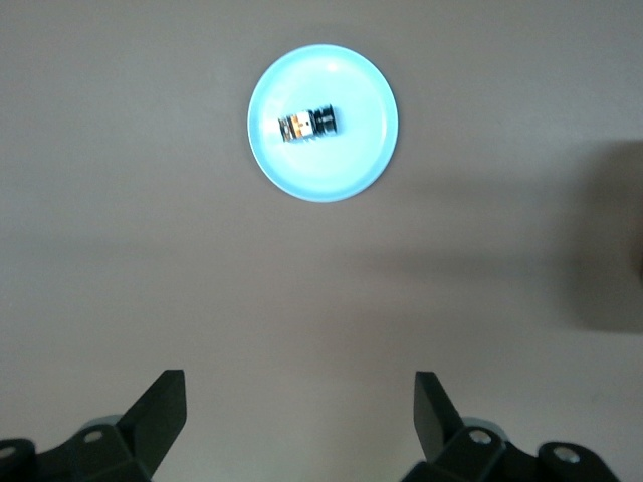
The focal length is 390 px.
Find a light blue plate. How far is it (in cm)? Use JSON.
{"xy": [329, 168], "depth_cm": 50.2}
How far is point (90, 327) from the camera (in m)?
0.586
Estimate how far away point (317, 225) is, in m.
0.526
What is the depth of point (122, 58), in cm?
49.0
